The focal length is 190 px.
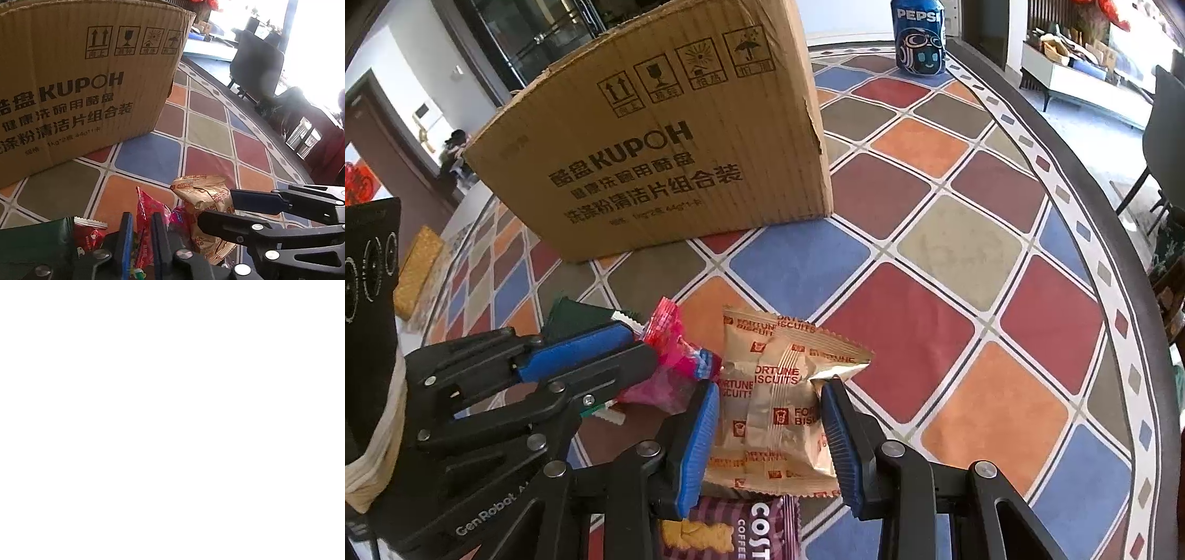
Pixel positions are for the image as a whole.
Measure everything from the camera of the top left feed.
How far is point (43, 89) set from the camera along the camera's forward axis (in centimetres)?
10.0

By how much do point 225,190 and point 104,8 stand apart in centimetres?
16.5

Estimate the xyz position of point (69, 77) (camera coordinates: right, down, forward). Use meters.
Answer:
(-0.065, -0.044, 0.109)

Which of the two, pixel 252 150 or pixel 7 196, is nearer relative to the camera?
pixel 7 196

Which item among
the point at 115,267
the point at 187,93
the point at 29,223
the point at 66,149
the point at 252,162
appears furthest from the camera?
the point at 187,93

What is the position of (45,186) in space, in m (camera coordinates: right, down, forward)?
(-0.117, 0.041, 0.145)

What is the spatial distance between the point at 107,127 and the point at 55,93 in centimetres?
6.9

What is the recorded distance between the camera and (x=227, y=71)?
9.378 feet

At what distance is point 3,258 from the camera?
0.259ft

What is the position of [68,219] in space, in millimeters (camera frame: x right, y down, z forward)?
(-83, 63, 128)

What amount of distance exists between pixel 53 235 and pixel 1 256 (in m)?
0.051

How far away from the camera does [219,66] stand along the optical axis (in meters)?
2.942

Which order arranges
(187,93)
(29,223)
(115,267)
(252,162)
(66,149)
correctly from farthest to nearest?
(187,93) → (252,162) → (66,149) → (29,223) → (115,267)

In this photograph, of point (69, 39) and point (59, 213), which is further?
point (59, 213)

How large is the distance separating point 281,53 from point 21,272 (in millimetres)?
1351

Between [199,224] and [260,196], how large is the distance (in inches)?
2.29

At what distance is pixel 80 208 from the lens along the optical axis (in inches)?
5.68

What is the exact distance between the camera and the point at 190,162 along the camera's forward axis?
0.224m

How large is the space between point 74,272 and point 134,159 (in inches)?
6.01

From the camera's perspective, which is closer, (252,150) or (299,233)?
(299,233)

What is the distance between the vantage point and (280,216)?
0.212 metres

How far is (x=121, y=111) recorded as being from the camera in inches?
6.67

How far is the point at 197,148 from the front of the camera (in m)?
0.246
